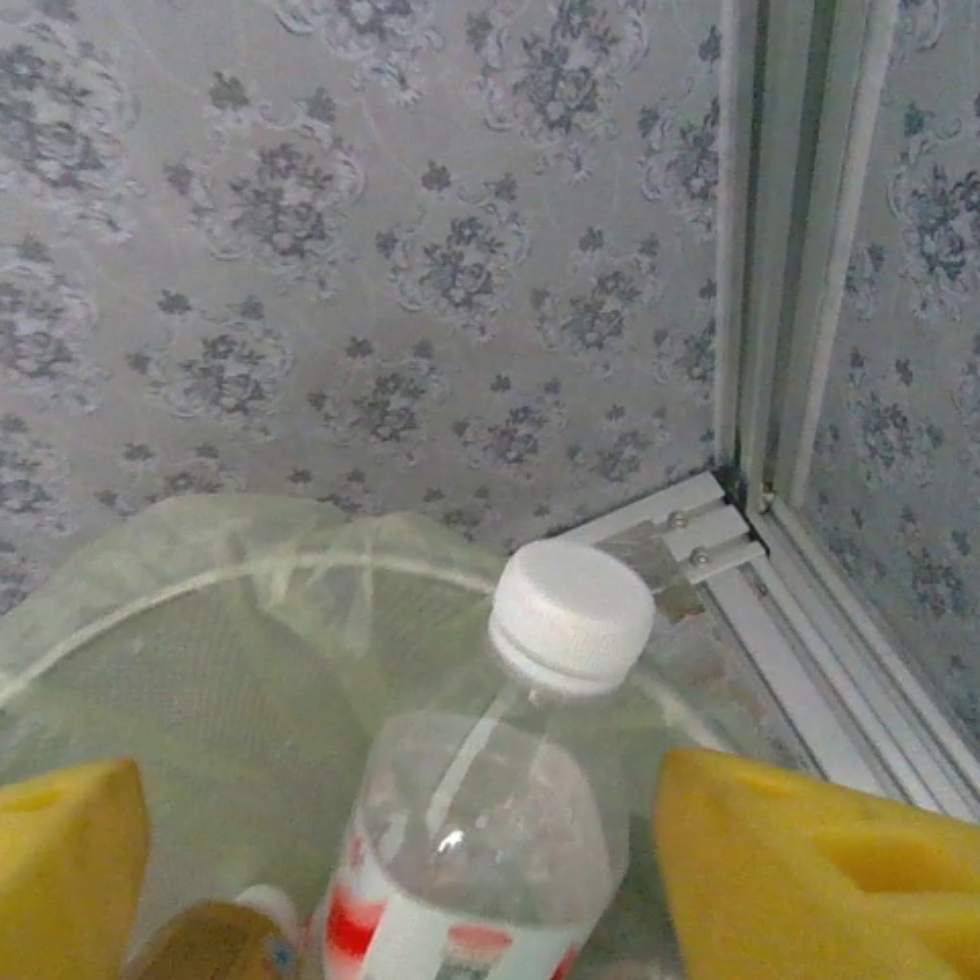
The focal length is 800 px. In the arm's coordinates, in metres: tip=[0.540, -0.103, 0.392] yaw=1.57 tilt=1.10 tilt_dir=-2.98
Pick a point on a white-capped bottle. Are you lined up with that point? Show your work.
White-capped bottle: at (493, 799)
Going straight down, the gripper lands at: (547, 918)
Gap right in the image: about -0.006 m
Gap up in the image: about 0.021 m
Image right, in the arm's axes = (cos(yaw), sin(yaw)) = (cos(1.57), sin(1.57)) = (0.001, 1.000)
Image up, in the arm's axes = (-sin(yaw), cos(yaw)) = (-1.000, 0.001)
Move = gap right * image right + gap up * image up = -0.006 * (0.001, 1.000) + 0.021 * (-1.000, 0.001) = (-0.021, -0.006) m
Goal = tip + move = (0.540, -0.103) + (-0.021, -0.006) = (0.519, -0.109) m
Distance to move = sqrt((-0.021)^2 + (-0.006)^2) = 0.022 m
Lined up (within 0.02 m)? 0.022 >= 0.02, so no
